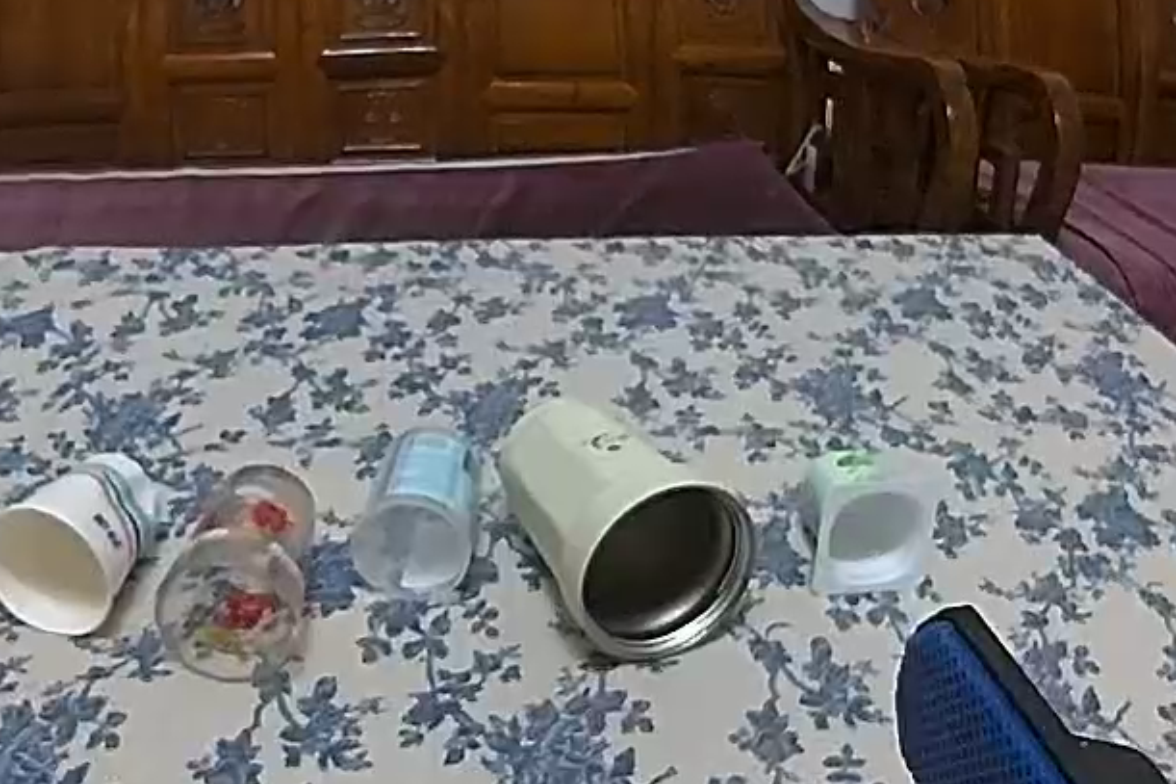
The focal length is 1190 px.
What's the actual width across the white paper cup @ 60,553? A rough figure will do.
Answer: 6 centimeters
